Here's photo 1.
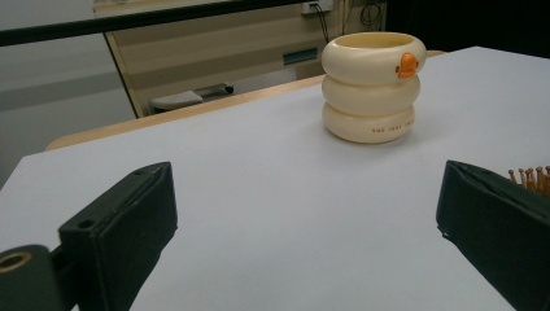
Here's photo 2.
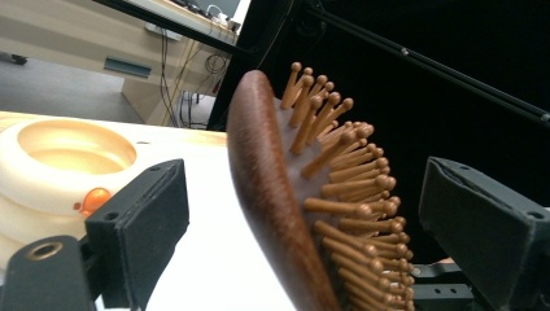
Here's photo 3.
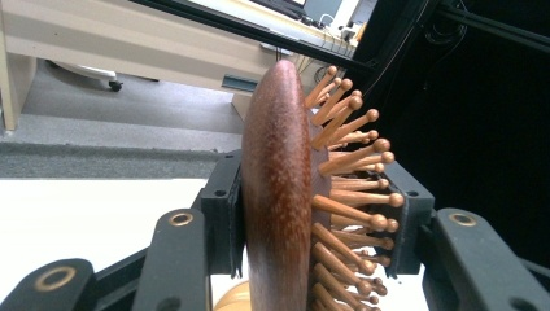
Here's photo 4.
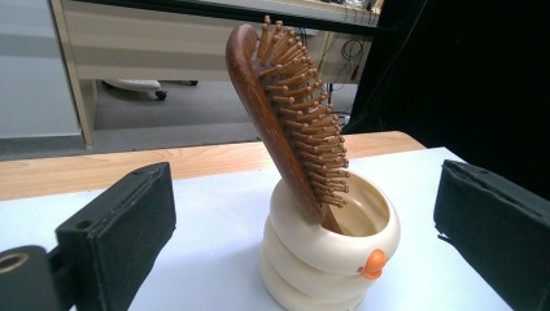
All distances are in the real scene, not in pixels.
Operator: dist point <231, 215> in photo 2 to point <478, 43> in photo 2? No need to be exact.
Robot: Straight line: 1054 millimeters.
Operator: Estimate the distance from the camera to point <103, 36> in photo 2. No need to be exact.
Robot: I'd estimate 1219 millimeters.
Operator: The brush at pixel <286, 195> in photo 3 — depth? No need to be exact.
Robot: I'd estimate 71 millimeters.
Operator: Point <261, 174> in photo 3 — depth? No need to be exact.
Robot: I'd estimate 74 millimeters.
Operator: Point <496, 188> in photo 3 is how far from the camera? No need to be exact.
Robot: 1038 millimeters from the camera.
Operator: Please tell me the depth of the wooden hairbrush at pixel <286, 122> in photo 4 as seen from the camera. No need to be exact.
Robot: About 142 millimeters from the camera.
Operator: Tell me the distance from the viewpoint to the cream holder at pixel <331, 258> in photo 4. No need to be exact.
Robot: 185 millimeters from the camera.
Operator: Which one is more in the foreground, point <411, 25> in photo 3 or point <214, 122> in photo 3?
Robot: Point <411, 25> in photo 3, it seems.
